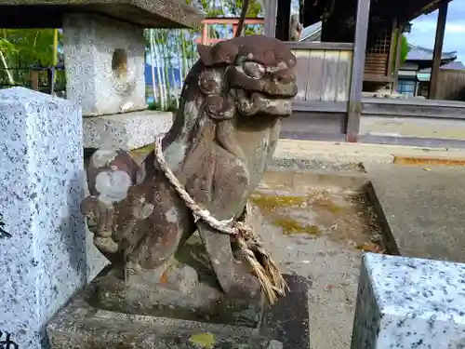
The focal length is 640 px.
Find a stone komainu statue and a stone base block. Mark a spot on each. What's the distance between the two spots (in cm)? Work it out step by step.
Stone komainu statue: pixel (199, 166), depth ~ 163.6 cm
Stone base block: pixel (126, 129), depth ~ 244.3 cm
Offset across the image ~ 35.5 cm
Depth offset = 244.3 - 163.6 = 80.7 cm
Distance = sqrt(offset across the image**2 + depth offset**2) = sqrt(35.5**2 + 80.7**2) = 88.2 cm
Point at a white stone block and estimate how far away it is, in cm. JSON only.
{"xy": [103, 64], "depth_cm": 246.8}
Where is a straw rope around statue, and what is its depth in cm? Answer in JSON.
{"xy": [236, 230], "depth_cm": 168.6}
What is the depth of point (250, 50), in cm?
157.7
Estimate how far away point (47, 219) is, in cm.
168.9
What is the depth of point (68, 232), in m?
1.78
